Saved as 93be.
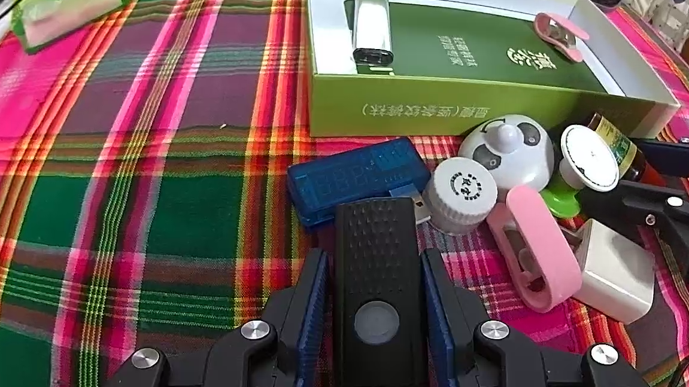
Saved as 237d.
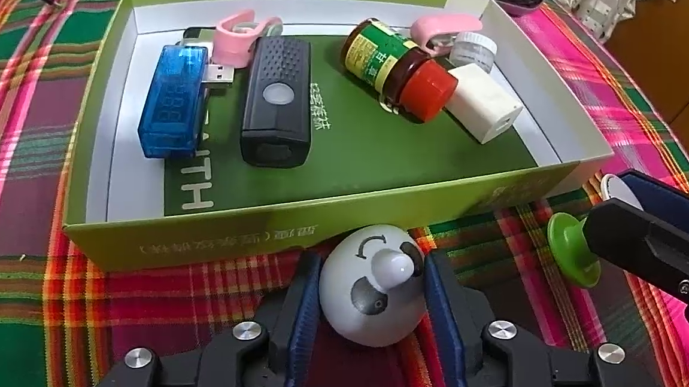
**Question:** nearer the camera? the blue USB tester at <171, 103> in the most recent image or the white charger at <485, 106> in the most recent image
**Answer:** blue USB tester

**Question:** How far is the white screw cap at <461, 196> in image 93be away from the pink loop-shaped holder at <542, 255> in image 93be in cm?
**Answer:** 3.7

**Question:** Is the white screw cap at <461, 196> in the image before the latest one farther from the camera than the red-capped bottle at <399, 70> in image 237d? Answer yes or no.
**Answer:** no

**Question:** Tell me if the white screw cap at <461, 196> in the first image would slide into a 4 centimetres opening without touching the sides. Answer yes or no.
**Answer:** yes

